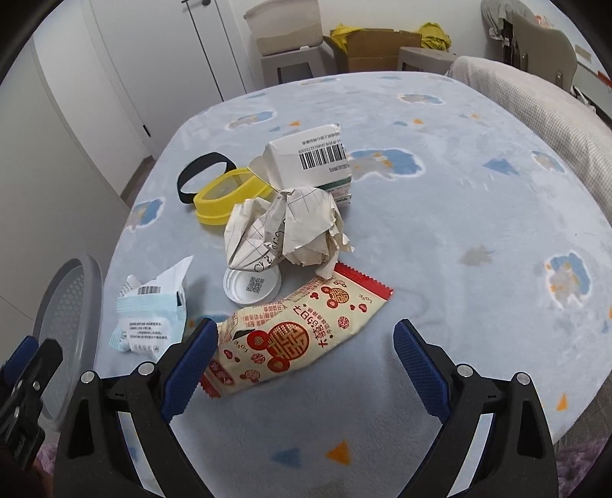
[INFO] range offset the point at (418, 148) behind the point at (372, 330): 8.9 centimeters
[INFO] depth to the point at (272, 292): 15.4 centimeters
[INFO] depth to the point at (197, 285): 17.0 centimeters
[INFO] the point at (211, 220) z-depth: 18.5 centimeters
